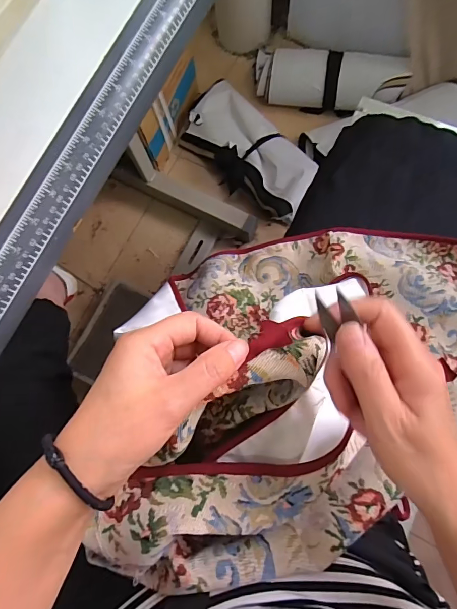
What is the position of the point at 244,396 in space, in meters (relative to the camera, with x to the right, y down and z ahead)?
(0.012, 0.072, 0.301)

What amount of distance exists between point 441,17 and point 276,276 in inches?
30.12

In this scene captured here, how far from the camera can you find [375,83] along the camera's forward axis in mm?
949

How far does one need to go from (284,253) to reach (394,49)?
75.1 centimetres

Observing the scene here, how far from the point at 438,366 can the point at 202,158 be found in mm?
966

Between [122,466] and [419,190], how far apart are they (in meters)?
0.55

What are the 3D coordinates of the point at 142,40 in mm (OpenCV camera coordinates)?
(-71, -217, 316)

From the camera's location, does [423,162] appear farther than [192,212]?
No

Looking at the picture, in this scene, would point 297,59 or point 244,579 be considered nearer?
point 244,579

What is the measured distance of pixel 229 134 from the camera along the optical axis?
3.194 feet

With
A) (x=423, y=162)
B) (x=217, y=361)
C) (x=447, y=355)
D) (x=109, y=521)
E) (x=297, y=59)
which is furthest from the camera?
(x=297, y=59)

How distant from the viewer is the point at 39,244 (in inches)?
11.86

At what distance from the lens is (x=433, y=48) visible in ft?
2.98

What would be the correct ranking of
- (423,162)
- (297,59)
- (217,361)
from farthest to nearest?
(297,59), (423,162), (217,361)

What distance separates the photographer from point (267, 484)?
0.28 metres

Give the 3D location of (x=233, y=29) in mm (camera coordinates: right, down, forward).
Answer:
(13, -768, 1076)

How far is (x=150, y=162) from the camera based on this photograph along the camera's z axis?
0.98m

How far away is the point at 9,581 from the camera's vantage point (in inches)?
7.26

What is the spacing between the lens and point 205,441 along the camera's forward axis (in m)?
0.32

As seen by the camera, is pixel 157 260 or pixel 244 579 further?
pixel 157 260

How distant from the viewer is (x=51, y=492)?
0.612ft

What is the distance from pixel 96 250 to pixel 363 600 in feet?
3.16

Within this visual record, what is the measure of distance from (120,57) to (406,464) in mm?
352
